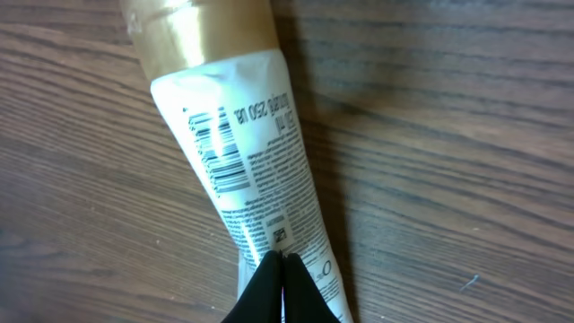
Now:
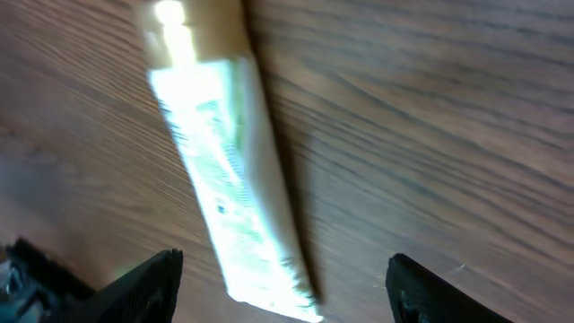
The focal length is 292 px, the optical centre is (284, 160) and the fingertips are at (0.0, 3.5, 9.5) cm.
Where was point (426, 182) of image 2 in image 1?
[416, 189]
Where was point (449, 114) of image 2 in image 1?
[428, 107]
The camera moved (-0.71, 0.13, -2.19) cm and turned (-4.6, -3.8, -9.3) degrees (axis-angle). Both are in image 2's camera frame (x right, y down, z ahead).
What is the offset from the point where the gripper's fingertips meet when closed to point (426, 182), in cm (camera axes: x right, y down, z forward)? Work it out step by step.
Same point in image 1: (416, 189)
Lens distortion: small
Without the rotation = (416, 189) rotated by (4.6, 3.8, 9.3) degrees = (434, 189)
Disparity in x = 434 - 426 = 8 px, too small to triangulate
Depth: about 14.6 cm
Right of the camera = (x - centre x) * depth / focal length = (426 - 284) * 14.6 / 292 = 7.1 cm
Down from the camera = (y - centre y) * depth / focal length = (182 - 160) * 14.6 / 292 = 1.1 cm
From the fingertips = (right, down, depth) - fingertips = (7.1, 1.1, 14.6) - (0.0, 3.5, 9.5) = (7.1, -2.4, 5.1) cm
Between the fingers? no
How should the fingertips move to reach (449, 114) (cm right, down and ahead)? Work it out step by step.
Same point in image 1: (428, 107)
Lens distortion: small, but the parallax is too slight for a reliable depth
Depth: about 12.9 cm
Right of the camera = (x - centre x) * depth / focal length = (449 - 284) * 12.9 / 292 = 7.3 cm
Down from the camera = (y - centre y) * depth / focal length = (114 - 160) * 12.9 / 292 = -2.0 cm
From the fingertips = (right, down, depth) - fingertips = (7.3, -2.0, 12.9) - (0.0, 3.5, 9.5) = (7.3, -5.5, 3.4) cm
Between the fingers? no
